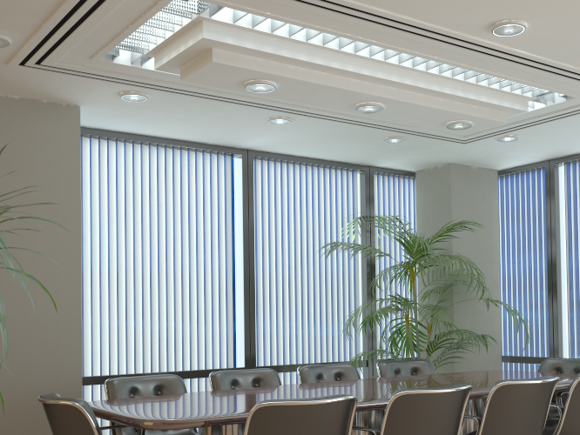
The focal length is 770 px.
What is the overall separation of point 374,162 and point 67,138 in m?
3.61

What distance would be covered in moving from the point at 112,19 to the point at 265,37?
0.91 meters

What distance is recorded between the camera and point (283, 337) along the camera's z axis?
27.2ft

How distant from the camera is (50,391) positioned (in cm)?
613

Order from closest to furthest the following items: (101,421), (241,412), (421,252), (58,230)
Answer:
1. (241,412)
2. (58,230)
3. (101,421)
4. (421,252)

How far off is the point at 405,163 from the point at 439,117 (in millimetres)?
2694

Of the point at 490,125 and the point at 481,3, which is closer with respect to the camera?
the point at 481,3

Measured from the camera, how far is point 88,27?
482cm

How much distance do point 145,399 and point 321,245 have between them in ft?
12.8

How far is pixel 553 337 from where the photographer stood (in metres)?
8.42

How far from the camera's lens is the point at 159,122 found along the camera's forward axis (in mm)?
7070

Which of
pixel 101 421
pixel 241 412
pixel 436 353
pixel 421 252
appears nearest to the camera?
pixel 241 412

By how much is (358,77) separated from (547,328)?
4.67m

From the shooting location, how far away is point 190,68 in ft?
16.9

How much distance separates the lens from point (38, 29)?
490cm

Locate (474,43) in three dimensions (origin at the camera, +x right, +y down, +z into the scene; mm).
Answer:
(1196, -1121, 5041)

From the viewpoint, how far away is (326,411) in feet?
12.9

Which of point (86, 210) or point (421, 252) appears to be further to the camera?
point (421, 252)

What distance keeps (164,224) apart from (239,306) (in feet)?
3.75

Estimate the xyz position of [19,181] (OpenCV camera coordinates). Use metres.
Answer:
(-2.10, -0.27, 6.23)

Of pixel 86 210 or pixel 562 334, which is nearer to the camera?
pixel 86 210

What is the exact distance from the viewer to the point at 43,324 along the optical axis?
6.17 meters

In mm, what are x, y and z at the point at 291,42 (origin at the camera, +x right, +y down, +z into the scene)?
(15, -1113, 5067)
